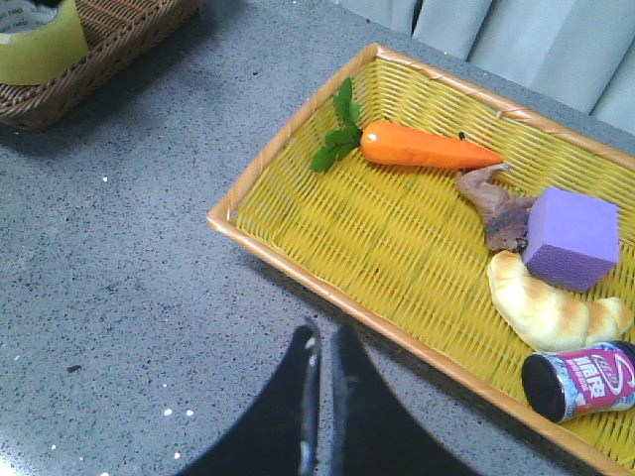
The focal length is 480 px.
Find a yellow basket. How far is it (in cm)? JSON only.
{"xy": [384, 240], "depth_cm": 44.3}
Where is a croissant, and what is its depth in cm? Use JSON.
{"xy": [548, 317], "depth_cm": 37.4}
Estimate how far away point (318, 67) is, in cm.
58.4
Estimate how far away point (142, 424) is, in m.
0.34
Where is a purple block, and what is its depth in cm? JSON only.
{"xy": [571, 250], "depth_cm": 38.8}
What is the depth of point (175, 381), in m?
0.36
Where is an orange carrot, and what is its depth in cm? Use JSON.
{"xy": [389, 144], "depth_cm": 46.2}
